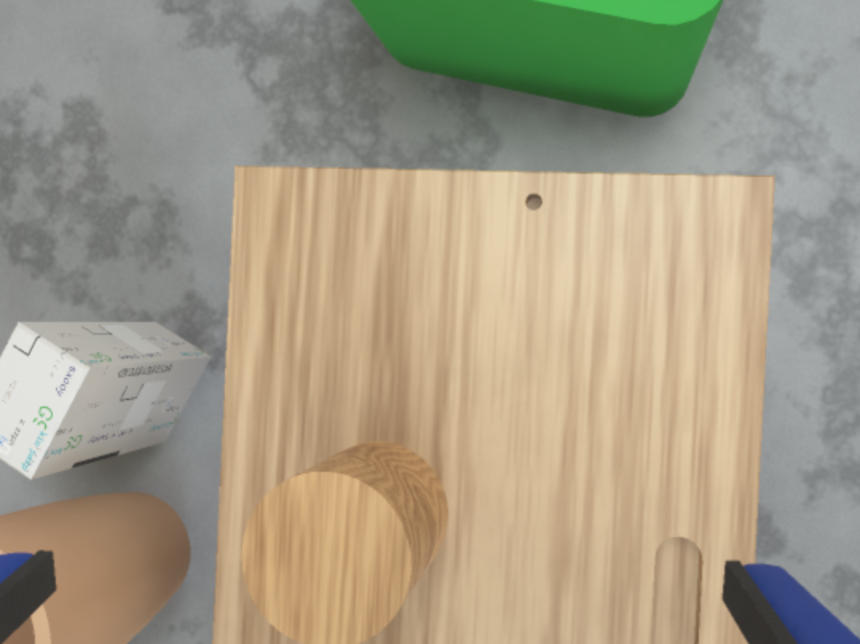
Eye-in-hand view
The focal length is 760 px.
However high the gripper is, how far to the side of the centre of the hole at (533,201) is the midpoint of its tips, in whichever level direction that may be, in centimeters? 6.8 cm
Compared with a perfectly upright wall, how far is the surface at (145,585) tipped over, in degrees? 5 deg
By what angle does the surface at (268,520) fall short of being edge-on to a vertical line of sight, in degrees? 90 deg
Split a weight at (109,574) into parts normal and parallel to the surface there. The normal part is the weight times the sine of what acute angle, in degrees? 2 deg
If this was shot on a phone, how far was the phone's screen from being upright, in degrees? 78 deg
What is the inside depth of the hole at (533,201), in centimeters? 0.7 cm
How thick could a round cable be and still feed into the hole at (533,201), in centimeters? 0.5 cm
